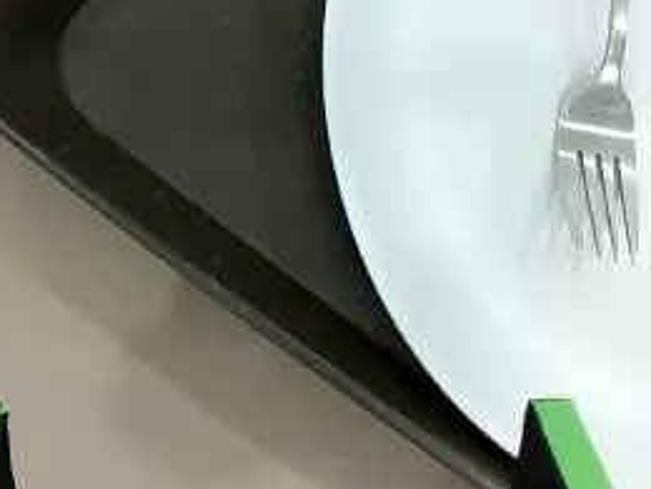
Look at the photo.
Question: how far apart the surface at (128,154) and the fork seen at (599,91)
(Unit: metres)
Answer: About 0.144 metres.

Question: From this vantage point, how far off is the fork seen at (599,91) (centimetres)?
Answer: About 27.2 centimetres.

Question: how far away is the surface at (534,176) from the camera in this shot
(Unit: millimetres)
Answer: About 262 millimetres.

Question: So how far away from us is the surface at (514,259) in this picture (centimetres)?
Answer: About 25.5 centimetres.

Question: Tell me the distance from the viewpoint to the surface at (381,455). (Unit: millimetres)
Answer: About 254 millimetres.

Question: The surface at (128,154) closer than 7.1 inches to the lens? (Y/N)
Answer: N.

